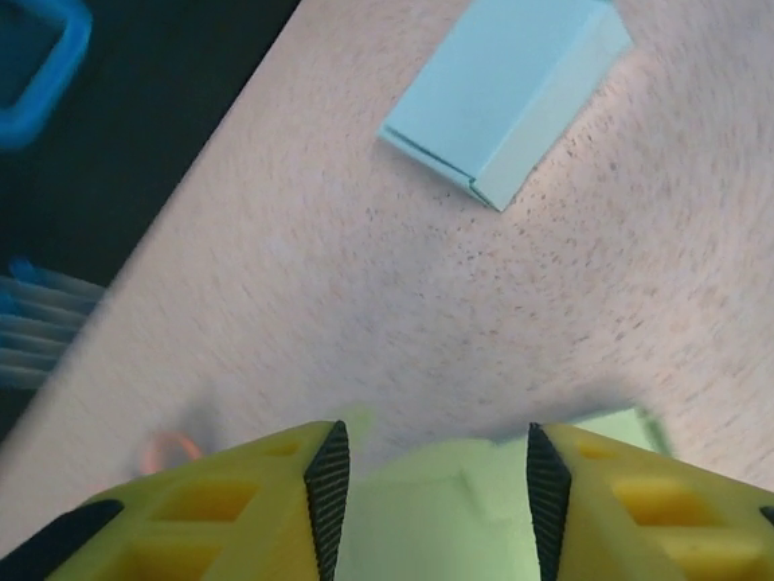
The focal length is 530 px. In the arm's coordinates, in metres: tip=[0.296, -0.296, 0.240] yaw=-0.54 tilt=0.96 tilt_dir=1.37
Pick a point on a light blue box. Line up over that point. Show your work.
Light blue box: pixel (524, 59)
Spot straight below the gripper: (618, 474)
Gap right in the picture ≈ -0.020 m
Gap up in the picture ≈ 0.254 m
Picture right, in the arm's axes = (cos(yaw), sin(yaw)) = (cos(-0.54), sin(-0.54)) = (0.858, -0.514)
Picture up, in the arm's axes = (-sin(yaw), cos(yaw)) = (0.514, 0.858)
Move = gap right × picture right + gap up × picture up = -0.020 × (0.858, -0.514) + 0.254 × (0.514, 0.858) = (0.113, 0.228) m
New position = tip + move = (0.296, -0.296) + (0.113, 0.228) = (0.409, -0.068) m
Length of the move = √(0.113² + 0.228²) = 0.254 m
Lined up to begin with (within 0.02 m)? 0.254 ≥ 0.02, so no
